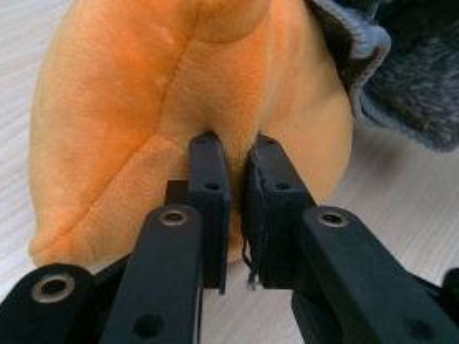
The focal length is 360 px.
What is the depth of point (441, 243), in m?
0.176
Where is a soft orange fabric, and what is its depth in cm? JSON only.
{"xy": [186, 57], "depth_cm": 9.4}
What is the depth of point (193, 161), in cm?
8.9
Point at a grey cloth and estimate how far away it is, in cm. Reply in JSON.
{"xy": [423, 90], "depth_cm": 14.5}
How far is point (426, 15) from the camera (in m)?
0.130
